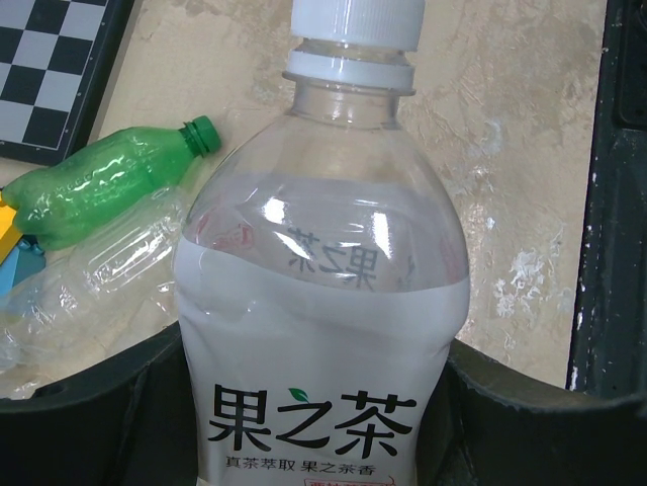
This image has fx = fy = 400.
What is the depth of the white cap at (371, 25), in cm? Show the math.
Physical span ≈ 2.8 cm
Edges: (291, 25), (421, 25)
Apparent span = 421 − 291 = 130 px
Distance = focal length × physical span / apparent span = 400 × 2.8 / 130 = 8.6 cm
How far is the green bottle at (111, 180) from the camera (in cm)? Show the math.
Physical span ≈ 16.2 cm
Edges: (15, 225), (216, 131)
Apparent span = √((216 − 15)² + (225 − 131)²) = 222 px
Distance = focal length × physical span / apparent span = 400 × 16.2 / 222 = 29.2 cm
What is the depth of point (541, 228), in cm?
31.1
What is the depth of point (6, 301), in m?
0.291
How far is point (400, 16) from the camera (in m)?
0.080
